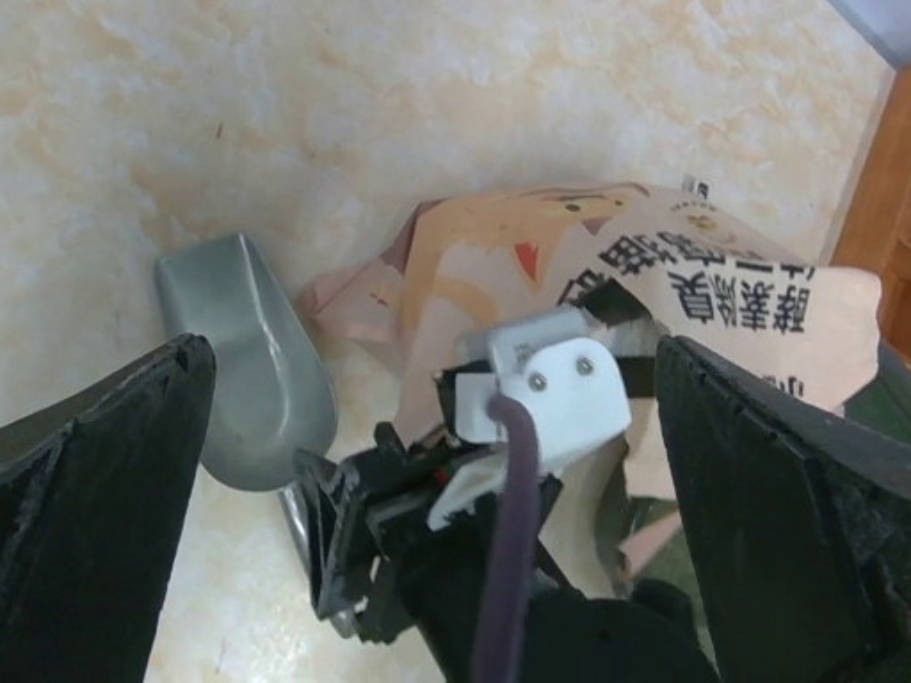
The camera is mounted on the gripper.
Prompt: Relative to where the hand is now, is the bag at pixel (680, 301) left or right?
Response: right

Prompt: Measured only along the gripper's pointing direction, how far away from the fingertips is the bag at pixel (680, 301)? No need to be exact.
Response: around 5 in

